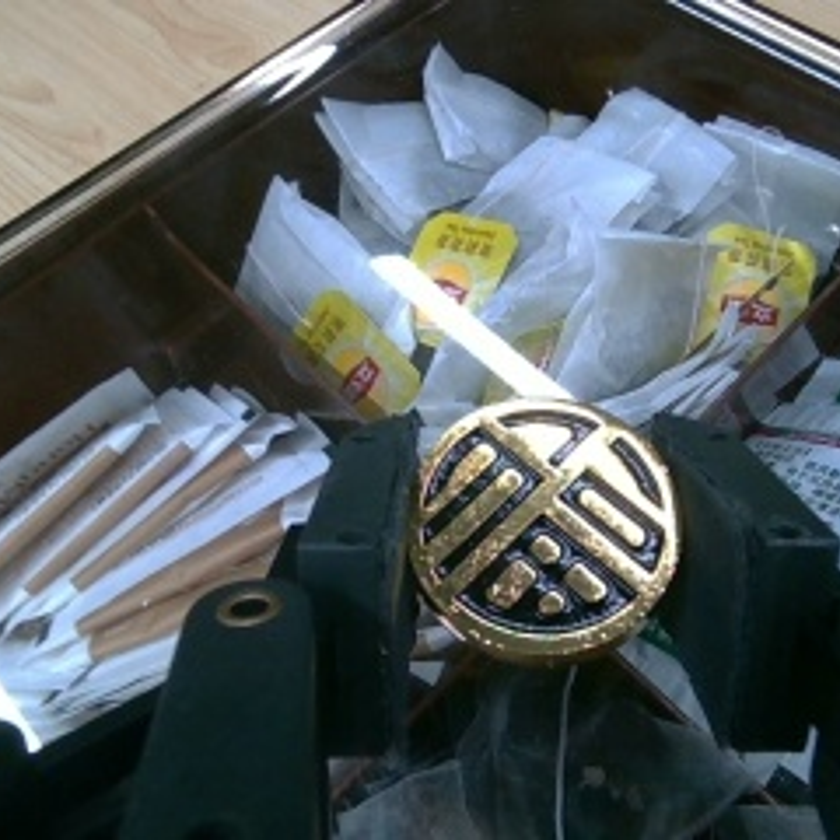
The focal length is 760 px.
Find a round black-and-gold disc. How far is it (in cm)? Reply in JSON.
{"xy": [544, 530], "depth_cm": 8.9}
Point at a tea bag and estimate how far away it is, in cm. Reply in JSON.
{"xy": [642, 131], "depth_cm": 18.4}
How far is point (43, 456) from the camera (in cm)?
16.2
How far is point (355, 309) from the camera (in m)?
0.17
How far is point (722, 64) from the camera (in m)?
0.18
